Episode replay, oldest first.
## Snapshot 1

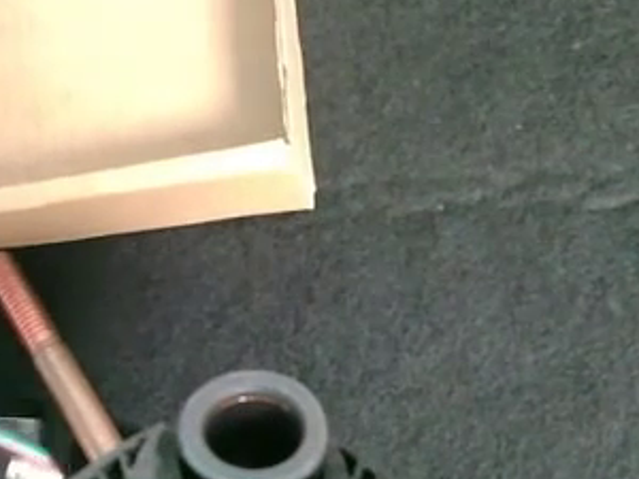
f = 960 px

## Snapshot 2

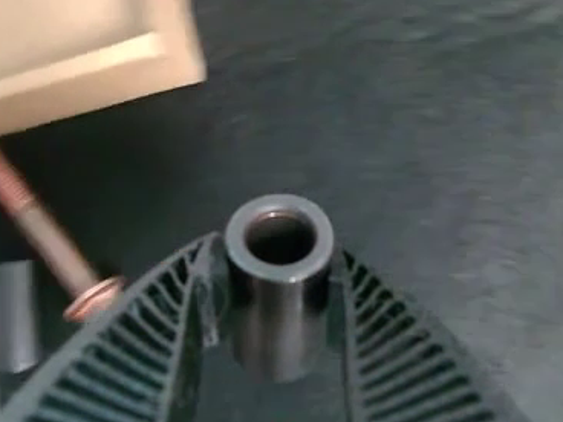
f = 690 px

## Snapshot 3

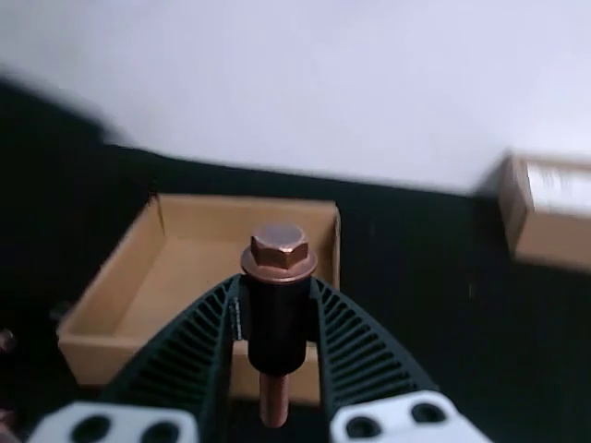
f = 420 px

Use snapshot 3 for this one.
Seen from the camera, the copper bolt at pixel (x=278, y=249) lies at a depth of 11.3cm.
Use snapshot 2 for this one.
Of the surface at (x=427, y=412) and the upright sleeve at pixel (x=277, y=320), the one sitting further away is the upright sleeve at pixel (x=277, y=320).
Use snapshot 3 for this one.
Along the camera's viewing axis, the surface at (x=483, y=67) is 40.2cm out.
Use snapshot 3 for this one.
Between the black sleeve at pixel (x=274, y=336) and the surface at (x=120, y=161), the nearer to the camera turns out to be the black sleeve at pixel (x=274, y=336).
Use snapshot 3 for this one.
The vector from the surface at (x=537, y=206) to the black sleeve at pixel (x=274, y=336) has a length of 30.6cm.
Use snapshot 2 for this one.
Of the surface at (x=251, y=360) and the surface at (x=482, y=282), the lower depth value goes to the surface at (x=251, y=360).
